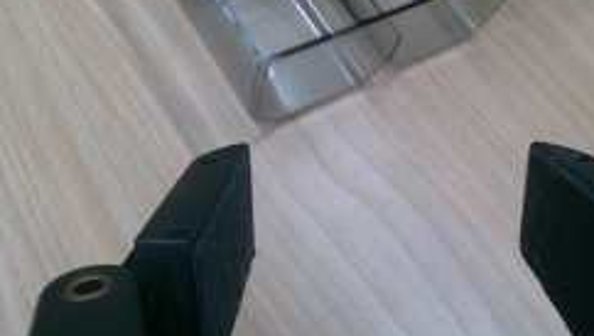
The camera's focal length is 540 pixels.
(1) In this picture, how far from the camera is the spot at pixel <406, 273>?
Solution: about 18.1 cm
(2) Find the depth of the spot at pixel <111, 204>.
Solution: about 17.5 cm
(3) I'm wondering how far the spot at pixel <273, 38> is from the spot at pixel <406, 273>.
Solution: about 10.5 cm
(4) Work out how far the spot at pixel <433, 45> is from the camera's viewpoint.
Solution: about 22.0 cm
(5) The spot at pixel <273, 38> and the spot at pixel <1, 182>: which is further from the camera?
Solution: the spot at pixel <273, 38>
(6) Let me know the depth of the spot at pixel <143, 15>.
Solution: about 20.9 cm
